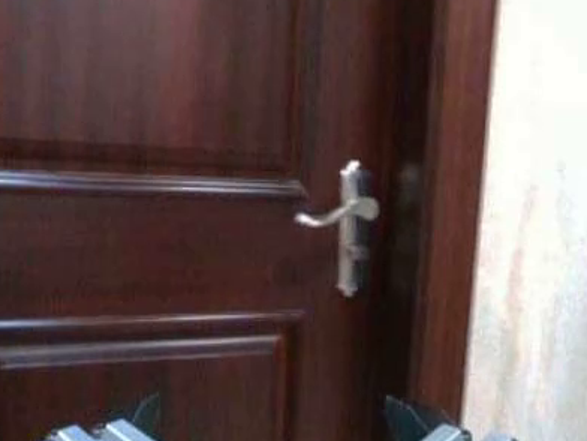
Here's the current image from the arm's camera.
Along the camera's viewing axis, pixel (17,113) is 54 cm out.
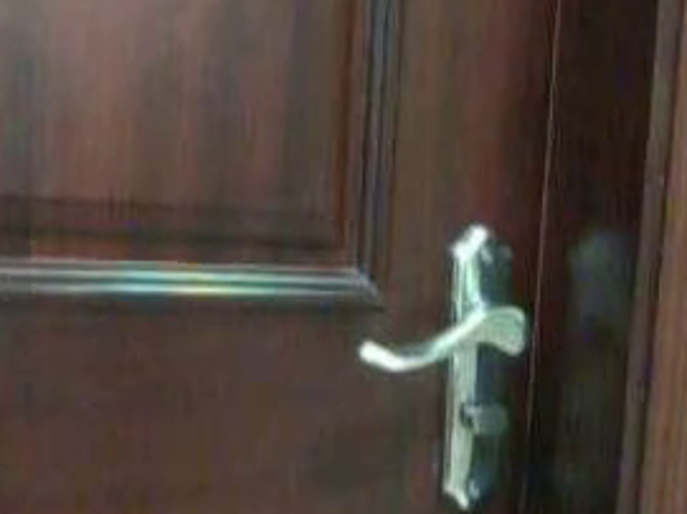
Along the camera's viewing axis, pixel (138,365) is 49 cm out.
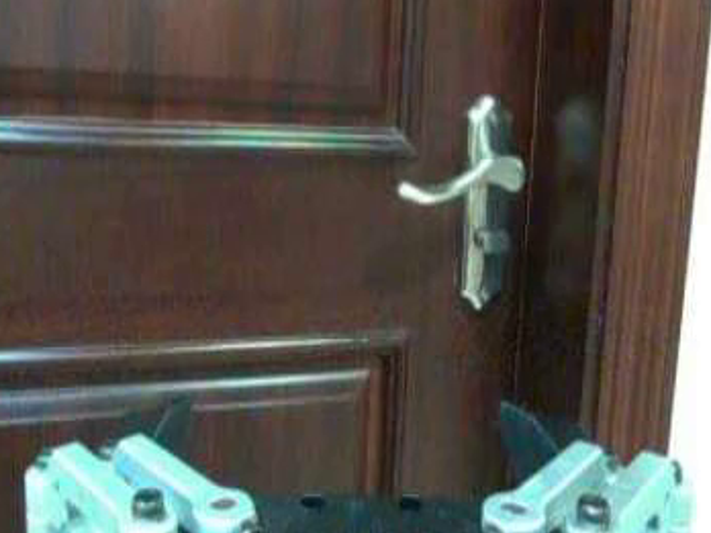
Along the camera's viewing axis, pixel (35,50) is 47 cm out.
